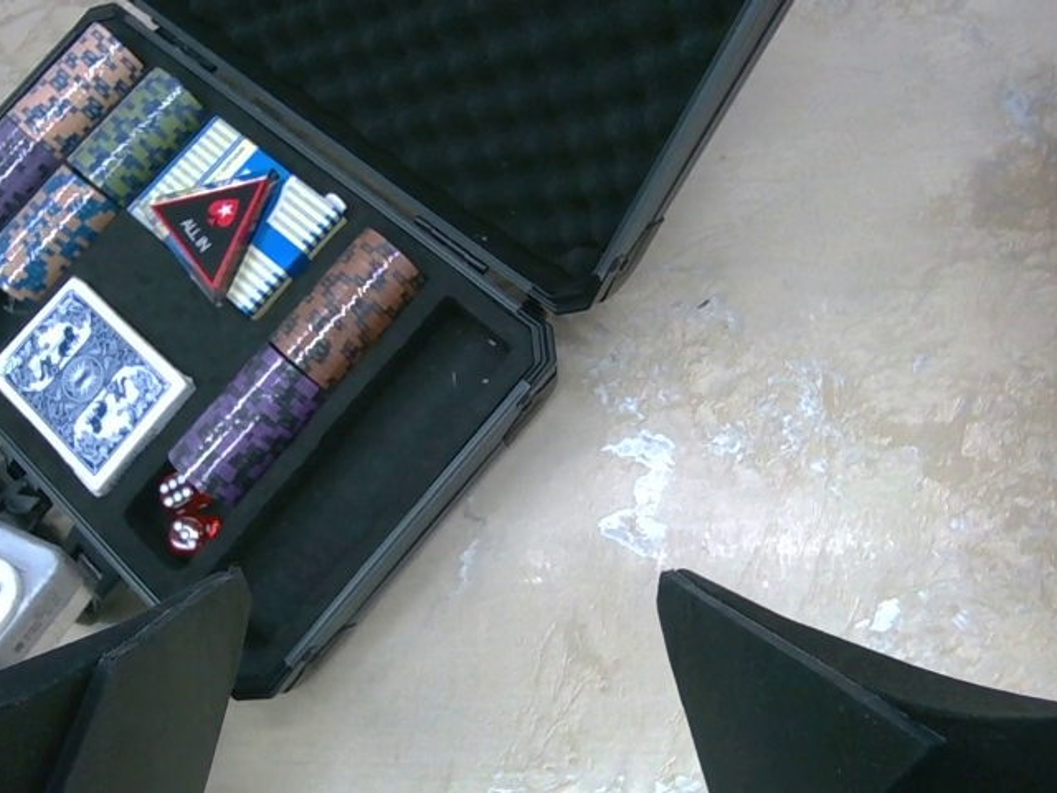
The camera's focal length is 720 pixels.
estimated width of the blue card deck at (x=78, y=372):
6.5 cm.
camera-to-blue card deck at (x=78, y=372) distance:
34.0 cm.
